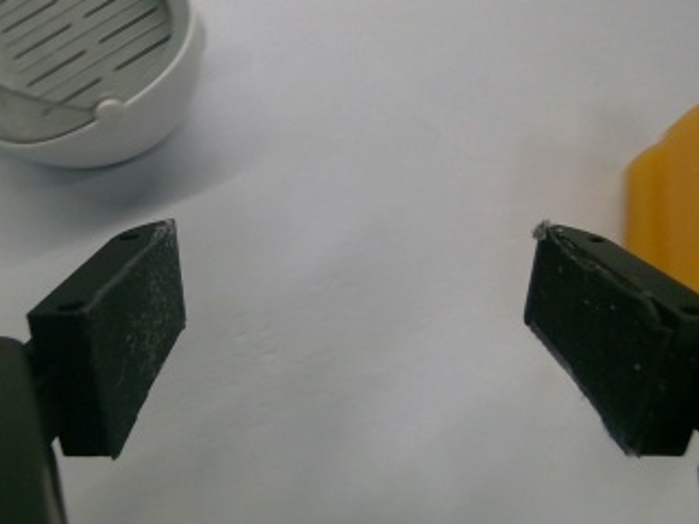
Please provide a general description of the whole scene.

The image shows a pale, mostly empty surface viewed between two black gripper fingers that are held apart. A rounded grey object with a slotted top is partly visible in the upper left corner. Part of a yellow-orange object appears at the right edge.

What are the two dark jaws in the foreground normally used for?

They are normally used to grasp and hold objects between them.

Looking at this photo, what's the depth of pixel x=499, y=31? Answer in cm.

about 28.0 cm

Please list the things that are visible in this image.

Two black gripper fingers, a rounded grey slotted object, a yellow-orange object and a pale surface.

